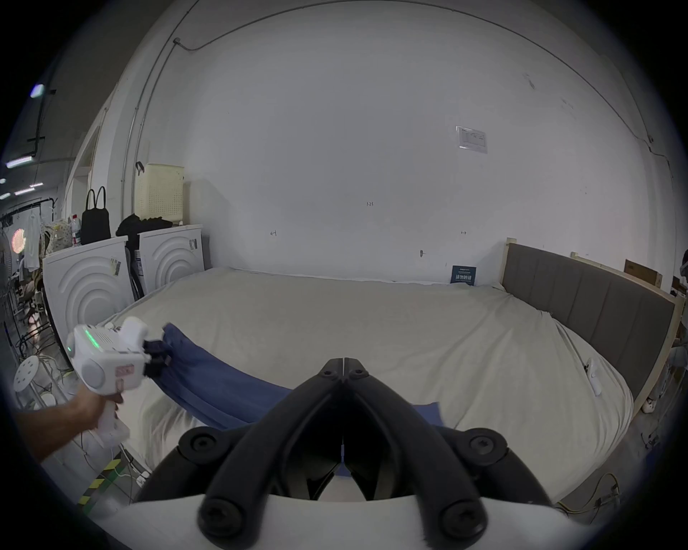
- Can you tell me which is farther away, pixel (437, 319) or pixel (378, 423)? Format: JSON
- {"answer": "pixel (437, 319)"}
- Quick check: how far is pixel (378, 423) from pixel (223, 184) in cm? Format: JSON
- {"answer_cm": 173.9}
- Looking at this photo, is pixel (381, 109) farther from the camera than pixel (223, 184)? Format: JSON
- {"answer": false}
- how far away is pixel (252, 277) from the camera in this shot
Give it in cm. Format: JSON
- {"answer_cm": 115.0}
